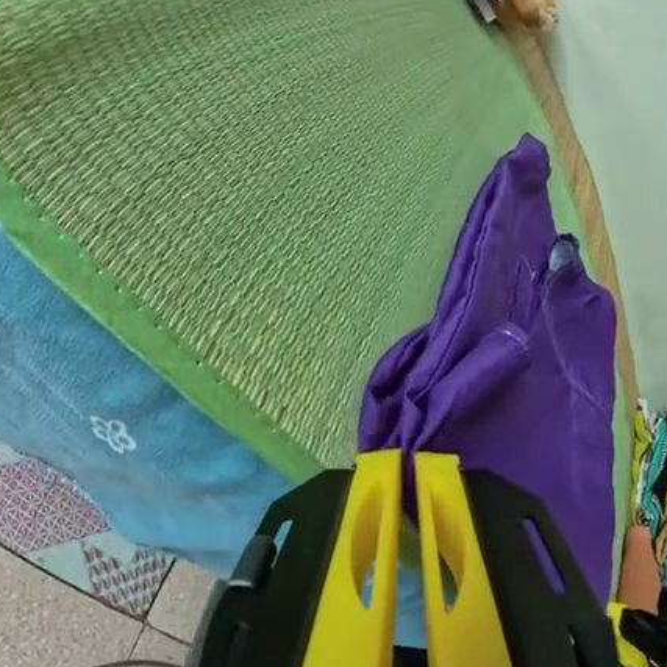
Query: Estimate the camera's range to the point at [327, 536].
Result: About 8.8 cm.
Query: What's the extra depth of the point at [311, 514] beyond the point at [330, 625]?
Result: About 2.9 cm.
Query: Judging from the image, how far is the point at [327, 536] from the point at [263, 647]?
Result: About 3.0 cm.
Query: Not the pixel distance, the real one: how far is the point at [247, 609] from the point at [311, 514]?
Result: About 2.9 cm.
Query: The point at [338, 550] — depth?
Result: About 8.3 cm.
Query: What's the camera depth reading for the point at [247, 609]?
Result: About 7.1 cm.
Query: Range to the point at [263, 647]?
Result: About 6.2 cm.
